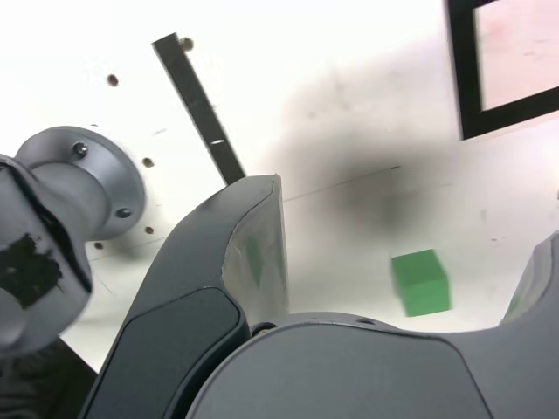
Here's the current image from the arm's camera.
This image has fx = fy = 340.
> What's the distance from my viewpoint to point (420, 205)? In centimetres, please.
Roughly 29.5 cm.
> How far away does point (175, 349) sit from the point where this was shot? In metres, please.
Point (175, 349) sits about 0.064 m away.
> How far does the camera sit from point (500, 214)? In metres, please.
Point (500, 214) sits about 0.296 m away.
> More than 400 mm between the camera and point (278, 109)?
Nope.
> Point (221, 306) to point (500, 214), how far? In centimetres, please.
Looks like 30.7 cm.
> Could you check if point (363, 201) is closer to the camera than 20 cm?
Nope.
